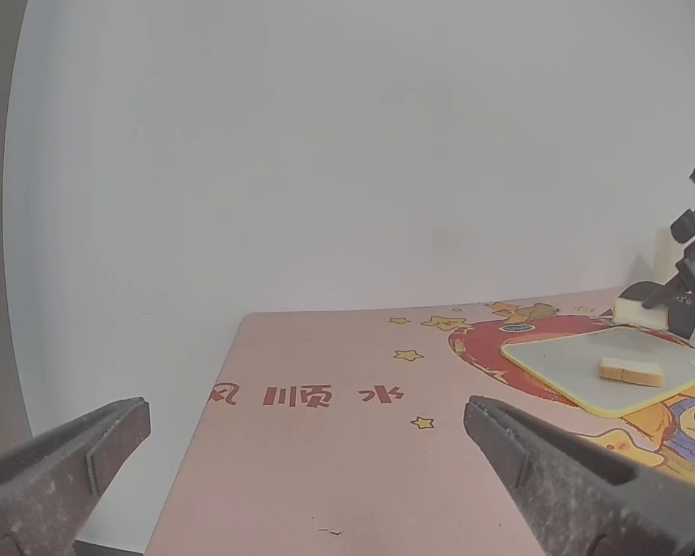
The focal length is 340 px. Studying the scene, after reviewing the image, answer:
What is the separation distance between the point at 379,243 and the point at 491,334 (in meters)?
0.263

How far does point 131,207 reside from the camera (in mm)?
556

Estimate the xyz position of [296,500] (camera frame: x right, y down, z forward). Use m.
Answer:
(-0.027, 0.140, 0.195)

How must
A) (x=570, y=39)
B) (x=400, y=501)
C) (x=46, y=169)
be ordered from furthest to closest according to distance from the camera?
(x=570, y=39) > (x=46, y=169) > (x=400, y=501)

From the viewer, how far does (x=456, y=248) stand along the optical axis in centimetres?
69.3

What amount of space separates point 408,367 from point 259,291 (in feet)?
1.092

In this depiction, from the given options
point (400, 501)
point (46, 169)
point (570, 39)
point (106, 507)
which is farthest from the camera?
point (570, 39)

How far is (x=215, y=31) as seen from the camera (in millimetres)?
532

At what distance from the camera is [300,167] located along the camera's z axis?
61.0 cm

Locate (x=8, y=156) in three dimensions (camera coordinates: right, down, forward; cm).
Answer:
(-70.6, -23.9, 47.3)

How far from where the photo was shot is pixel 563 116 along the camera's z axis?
71.2cm

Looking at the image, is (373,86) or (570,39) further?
(570,39)

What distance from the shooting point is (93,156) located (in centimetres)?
52.2

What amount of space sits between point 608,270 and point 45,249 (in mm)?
1309

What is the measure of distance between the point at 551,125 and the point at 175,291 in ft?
2.943

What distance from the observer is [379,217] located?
25.68 inches

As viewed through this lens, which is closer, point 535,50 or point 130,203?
point 130,203

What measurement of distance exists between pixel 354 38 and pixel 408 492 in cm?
72.3

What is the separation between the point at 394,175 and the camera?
64.7 cm

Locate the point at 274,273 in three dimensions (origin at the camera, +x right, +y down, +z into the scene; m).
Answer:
(-0.133, -0.008, 0.627)

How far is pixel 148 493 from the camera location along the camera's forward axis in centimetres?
64.3

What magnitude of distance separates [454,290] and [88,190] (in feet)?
2.491

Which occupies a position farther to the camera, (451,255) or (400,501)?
(451,255)
